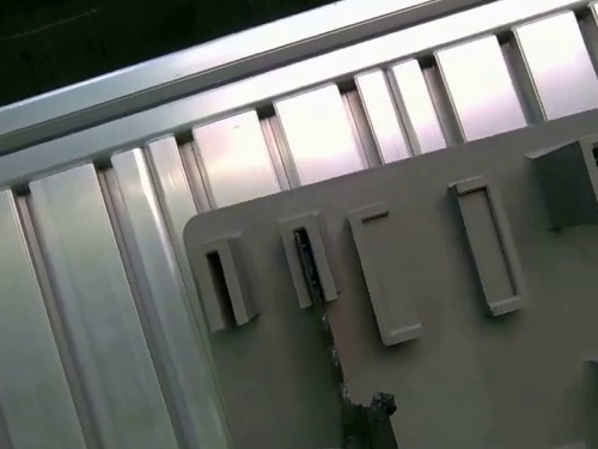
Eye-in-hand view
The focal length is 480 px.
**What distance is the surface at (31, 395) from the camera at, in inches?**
The surface at (31, 395) sits about 8.6 inches away.

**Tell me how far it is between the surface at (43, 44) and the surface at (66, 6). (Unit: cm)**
It comes to 9.6 centimeters.

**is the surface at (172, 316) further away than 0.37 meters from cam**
no

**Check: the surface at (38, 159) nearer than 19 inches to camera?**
yes

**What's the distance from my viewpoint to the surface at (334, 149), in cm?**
I'd estimate 21.7 centimeters.

